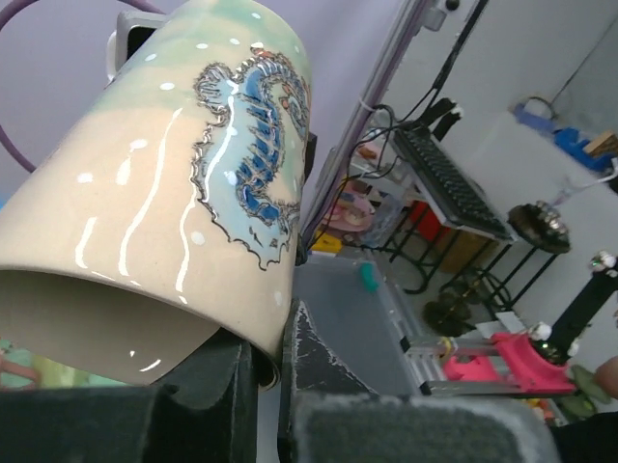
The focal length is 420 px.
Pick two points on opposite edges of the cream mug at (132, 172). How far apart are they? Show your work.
Physical size: about 12.7 cm
Opposite edges: (108, 376), (149, 39)
Apparent size = sqrt((149 - 108)^2 + (376 - 39)^2) = 339 px
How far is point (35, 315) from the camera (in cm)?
13.3
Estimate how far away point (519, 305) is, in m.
2.48
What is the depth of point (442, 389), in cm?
83.2
